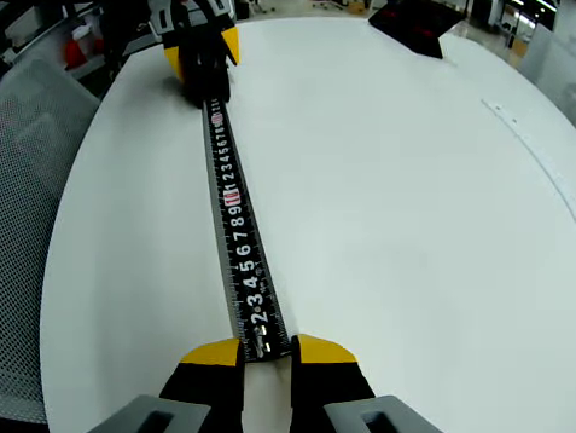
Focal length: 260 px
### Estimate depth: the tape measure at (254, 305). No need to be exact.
Approximately 5 inches

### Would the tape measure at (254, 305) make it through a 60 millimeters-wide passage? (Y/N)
Y

